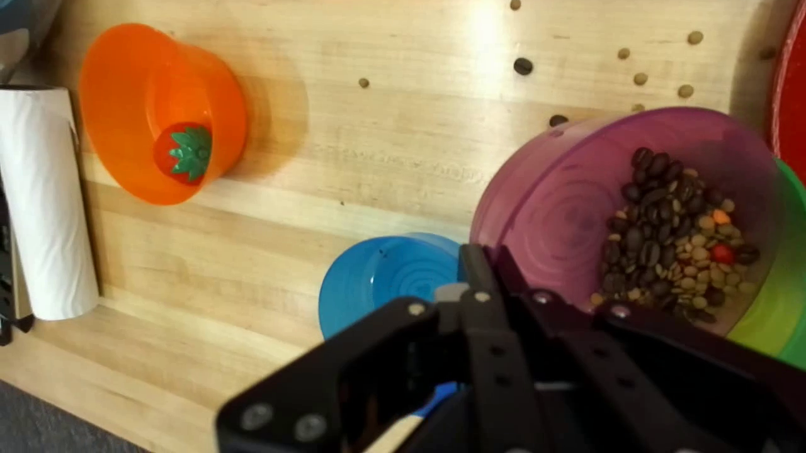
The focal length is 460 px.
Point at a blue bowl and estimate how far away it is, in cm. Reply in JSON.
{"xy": [393, 266], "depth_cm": 31.3}
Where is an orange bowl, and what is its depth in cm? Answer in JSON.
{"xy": [158, 85], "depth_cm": 34.9}
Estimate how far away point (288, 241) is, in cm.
35.0
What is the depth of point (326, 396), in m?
0.09
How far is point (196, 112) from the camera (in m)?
0.34
